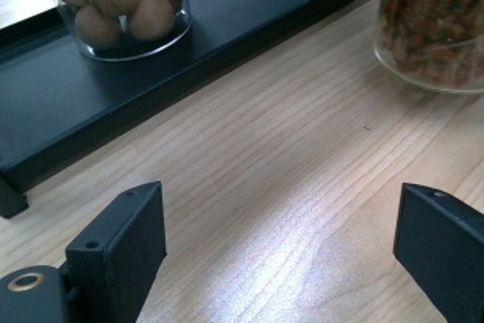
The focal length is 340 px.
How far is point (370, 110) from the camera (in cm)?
22.7
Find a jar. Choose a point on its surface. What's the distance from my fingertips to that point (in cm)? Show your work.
Where the fingertips would meet: pixel (278, 205), depth ≈ 11.4 cm
Jar: pixel (124, 27), depth ≈ 24.3 cm
Ahead = object depth − fingertip depth = 24.3 − 11.4 = 12.9 cm
Right of the fingertips ≈ -10.0 cm
Down from the fingertips ≈ -12.0 cm
Straight-line distance = √(ahead² + right² + down²) = √(12.9² + (-10.0)² + (-12.0)²) = 20.3 cm
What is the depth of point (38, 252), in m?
0.178
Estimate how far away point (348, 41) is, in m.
0.280
